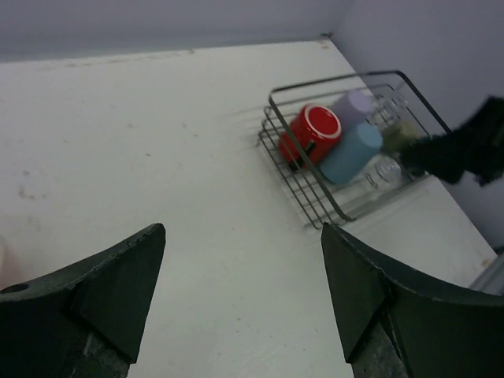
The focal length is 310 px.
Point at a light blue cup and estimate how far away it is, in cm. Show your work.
Position in the image: (361, 142)
Opposite edges: (328, 179), (374, 128)
Size in the image = sqrt((374 - 328)^2 + (179 - 128)^2) = 69 px
True size: about 12.3 cm
Depth = focal length * true size / size in the image = 310 * 12.3 / 69 = 55.3 cm
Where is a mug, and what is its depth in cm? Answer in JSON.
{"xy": [316, 127], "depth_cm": 50.9}
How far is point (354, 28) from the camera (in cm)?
85.8
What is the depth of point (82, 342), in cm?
8.1
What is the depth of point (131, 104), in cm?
52.3
